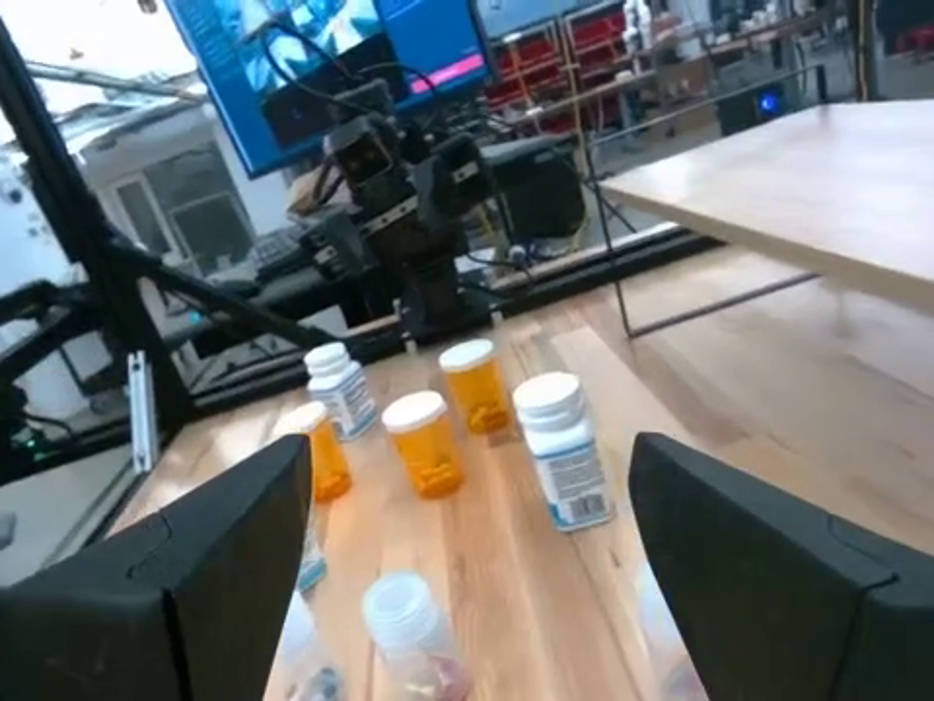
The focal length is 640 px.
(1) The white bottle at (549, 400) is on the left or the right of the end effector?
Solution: Right.
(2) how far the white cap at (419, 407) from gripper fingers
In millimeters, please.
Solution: The gap is 334 millimetres.
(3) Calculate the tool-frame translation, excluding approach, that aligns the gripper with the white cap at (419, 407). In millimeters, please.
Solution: Aligning the claw with the white cap at (419, 407) in the gripper's frame takes 6 millimetres to the left and 132 millimetres down.
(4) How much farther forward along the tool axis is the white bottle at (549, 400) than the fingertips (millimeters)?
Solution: Close to 223 millimetres.
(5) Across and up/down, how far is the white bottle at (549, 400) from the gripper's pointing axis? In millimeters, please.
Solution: The gripper should go 65 millimetres to the right and 88 millimetres down.
